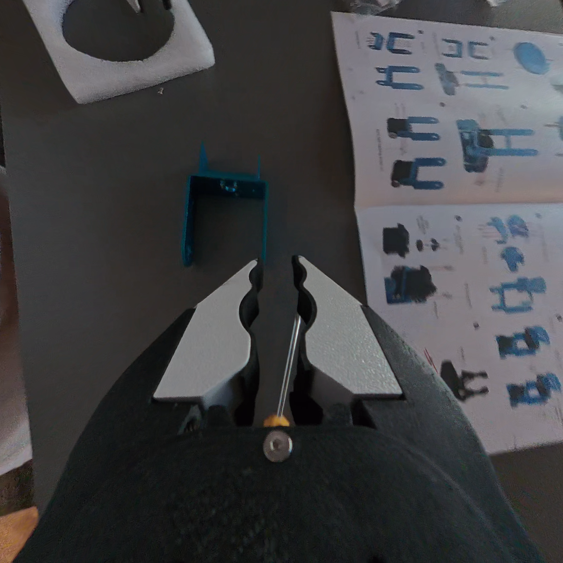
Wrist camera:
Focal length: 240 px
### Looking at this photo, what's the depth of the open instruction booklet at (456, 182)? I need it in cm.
About 21.1 centimeters.

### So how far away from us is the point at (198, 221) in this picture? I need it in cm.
About 18.5 centimeters.

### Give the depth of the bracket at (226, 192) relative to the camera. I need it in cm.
About 18.5 centimeters.

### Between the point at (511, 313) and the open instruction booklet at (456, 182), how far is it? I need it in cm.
About 12.4 centimeters.

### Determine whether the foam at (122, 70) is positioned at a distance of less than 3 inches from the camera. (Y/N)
N.

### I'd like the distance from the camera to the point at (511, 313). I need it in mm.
About 206 millimeters.

